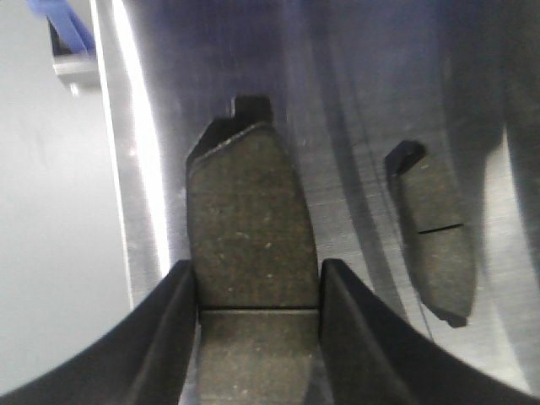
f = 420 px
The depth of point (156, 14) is 29 cm.
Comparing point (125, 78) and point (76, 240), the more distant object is point (76, 240).
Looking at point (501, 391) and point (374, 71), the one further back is point (374, 71).
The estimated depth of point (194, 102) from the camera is 28 cm.
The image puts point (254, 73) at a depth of 29 cm.
